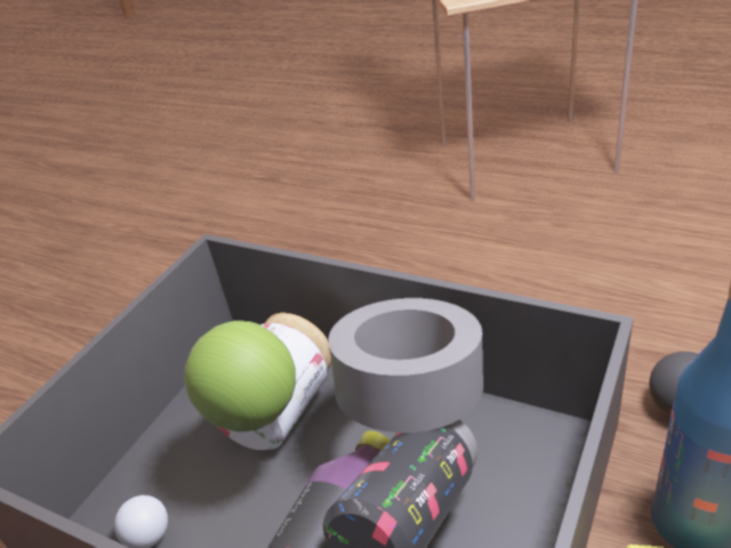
please estimate depth for the jar at (403, 491) -> 42.6 cm
please estimate depth for the ball at (141, 522) -> 52.1 cm
please estimate depth for the surface at (65, 190) -> 105.3 cm
please estimate depth for the bottle at (727, 413) -> 40.0 cm
please estimate depth for the surface at (593, 317) -> 51.7 cm
